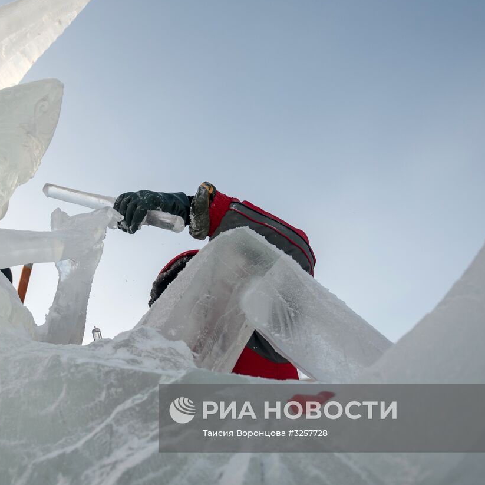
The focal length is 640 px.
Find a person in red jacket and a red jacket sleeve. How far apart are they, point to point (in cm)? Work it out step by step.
Person in red jacket: pixel (210, 225), depth ≈ 159.2 cm
Red jacket sleeve: pixel (251, 217), depth ≈ 153.9 cm
Difference in the image plane ≈ 9.5 cm
Depth difference = 159.2 - 153.9 = 5.3 cm
Distance = sqrt(difference in the image plane^2 + depth difference^2) = sqrt(9.5^2 + 5.3^2) = 10.9 cm
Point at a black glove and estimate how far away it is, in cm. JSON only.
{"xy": [149, 203], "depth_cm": 146.8}
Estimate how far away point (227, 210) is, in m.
1.57
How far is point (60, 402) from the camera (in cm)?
84.4
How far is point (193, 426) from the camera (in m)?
0.78
